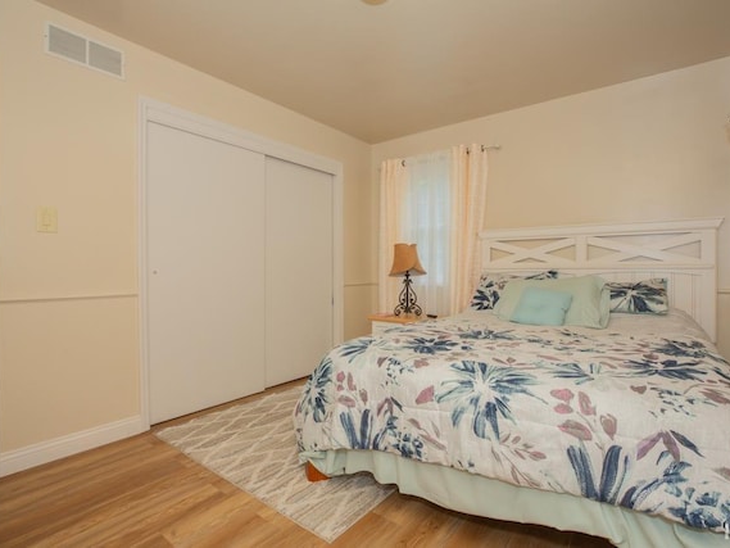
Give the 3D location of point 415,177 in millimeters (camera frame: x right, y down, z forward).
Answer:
(521, -994, 3824)

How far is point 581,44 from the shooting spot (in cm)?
230

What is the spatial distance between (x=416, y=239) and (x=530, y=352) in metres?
2.37

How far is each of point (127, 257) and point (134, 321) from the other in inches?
16.0

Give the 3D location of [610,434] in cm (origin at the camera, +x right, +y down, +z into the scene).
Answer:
(72, 47, 107)

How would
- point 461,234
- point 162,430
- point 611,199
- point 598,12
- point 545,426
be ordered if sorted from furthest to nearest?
point 461,234 > point 611,199 > point 162,430 > point 598,12 > point 545,426

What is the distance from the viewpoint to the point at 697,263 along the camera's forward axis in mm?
2500

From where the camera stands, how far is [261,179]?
313 centimetres

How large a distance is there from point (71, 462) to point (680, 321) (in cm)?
353

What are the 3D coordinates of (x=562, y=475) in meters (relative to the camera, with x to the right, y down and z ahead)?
(0.61, 0.62, 1.13)

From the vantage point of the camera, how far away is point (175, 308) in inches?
103

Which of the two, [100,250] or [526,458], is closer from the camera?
[526,458]

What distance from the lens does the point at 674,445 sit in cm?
100

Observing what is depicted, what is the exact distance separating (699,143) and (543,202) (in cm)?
106

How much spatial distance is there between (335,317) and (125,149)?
7.45 feet

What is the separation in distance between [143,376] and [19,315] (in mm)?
720

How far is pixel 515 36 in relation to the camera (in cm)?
224

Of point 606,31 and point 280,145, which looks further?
point 280,145

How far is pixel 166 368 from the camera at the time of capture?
2.56 m

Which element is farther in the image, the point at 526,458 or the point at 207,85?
the point at 207,85

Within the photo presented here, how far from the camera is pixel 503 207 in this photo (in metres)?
3.37

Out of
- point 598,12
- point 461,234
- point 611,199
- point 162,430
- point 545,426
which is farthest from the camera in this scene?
point 461,234

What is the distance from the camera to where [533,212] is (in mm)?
3209
